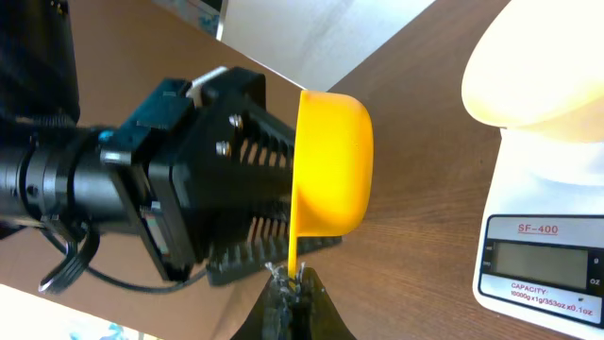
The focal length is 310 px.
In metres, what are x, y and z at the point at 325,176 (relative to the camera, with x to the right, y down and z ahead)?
(0.008, 0.002, 0.098)

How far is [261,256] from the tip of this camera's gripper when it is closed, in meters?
0.074

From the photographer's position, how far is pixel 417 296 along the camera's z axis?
0.271m

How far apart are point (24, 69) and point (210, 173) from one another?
0.356ft

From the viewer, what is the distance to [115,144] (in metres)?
0.117

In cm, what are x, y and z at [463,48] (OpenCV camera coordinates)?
(21.3, -15.6, 39.4)

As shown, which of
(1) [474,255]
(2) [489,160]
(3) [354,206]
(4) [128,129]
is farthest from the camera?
(2) [489,160]

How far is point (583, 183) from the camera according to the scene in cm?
16.8

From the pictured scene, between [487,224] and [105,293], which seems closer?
[487,224]

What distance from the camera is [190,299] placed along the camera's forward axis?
2.605 feet

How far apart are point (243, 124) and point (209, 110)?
19mm

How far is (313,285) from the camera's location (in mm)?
77

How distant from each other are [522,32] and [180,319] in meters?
0.875

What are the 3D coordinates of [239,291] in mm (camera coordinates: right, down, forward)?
(-152, 307, 771)

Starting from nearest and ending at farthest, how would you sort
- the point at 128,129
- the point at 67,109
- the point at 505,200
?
1. the point at 128,129
2. the point at 67,109
3. the point at 505,200

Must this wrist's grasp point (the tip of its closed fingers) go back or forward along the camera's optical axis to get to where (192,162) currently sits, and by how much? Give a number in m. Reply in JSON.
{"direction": "forward", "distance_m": 0.024}

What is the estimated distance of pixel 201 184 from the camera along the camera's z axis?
0.398ft

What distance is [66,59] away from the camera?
0.527ft

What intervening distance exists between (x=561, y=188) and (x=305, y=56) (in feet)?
2.448

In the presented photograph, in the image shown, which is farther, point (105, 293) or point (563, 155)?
point (105, 293)

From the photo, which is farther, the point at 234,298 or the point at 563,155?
the point at 234,298

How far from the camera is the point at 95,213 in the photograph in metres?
0.148

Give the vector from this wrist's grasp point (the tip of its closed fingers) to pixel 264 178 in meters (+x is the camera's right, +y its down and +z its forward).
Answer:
(-0.015, -0.031, 0.037)

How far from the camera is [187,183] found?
0.389ft

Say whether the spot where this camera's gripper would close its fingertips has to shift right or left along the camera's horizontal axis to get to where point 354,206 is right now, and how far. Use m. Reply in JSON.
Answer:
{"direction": "right", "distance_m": 0.018}

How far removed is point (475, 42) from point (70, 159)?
432 millimetres

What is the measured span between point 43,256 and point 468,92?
91.9 centimetres
